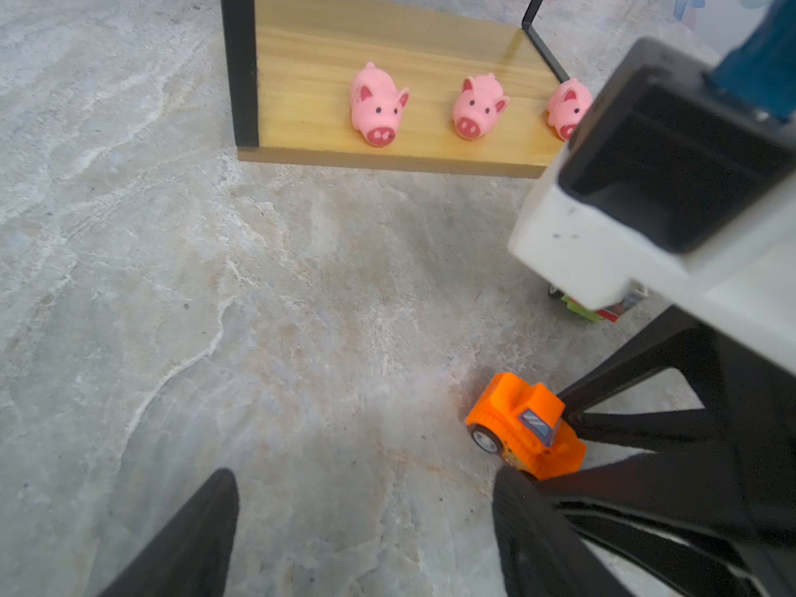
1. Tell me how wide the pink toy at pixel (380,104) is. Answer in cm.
3.6 cm.
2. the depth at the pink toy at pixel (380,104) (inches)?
8.6 in.
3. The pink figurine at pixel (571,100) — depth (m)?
0.276 m.
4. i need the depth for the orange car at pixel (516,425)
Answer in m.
0.148 m.
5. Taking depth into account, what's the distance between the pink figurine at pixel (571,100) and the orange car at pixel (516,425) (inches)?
9.3 in.
